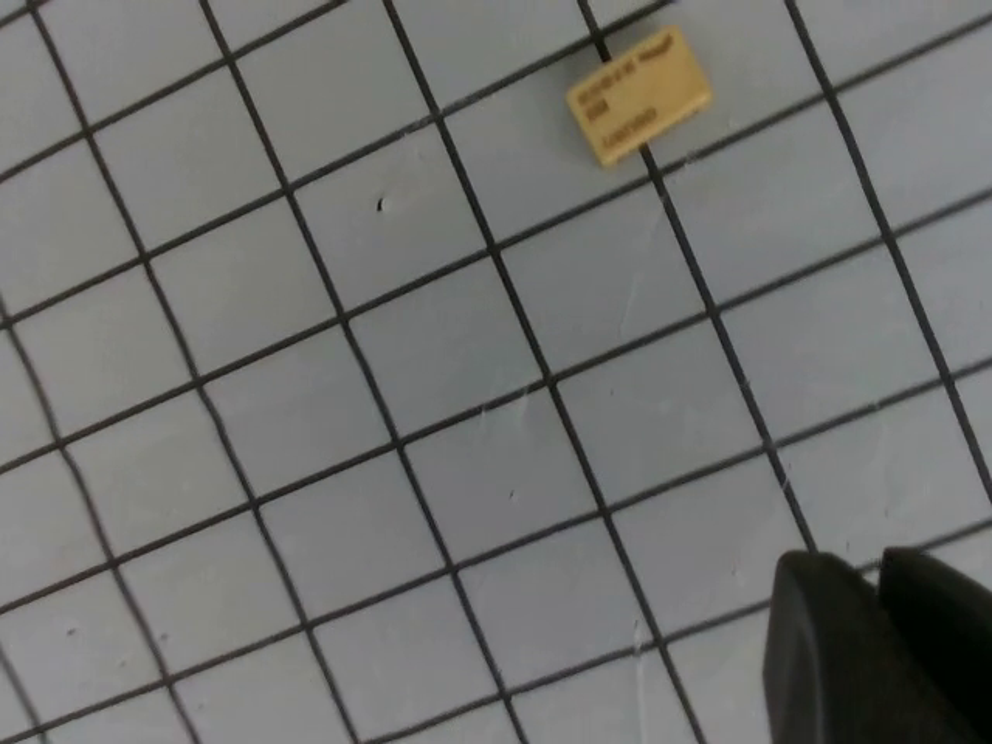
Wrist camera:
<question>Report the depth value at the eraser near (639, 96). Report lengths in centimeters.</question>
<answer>About 26.5 cm.</answer>
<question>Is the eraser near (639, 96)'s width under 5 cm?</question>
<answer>yes</answer>
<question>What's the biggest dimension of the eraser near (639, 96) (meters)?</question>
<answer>It's 0.036 m long.</answer>
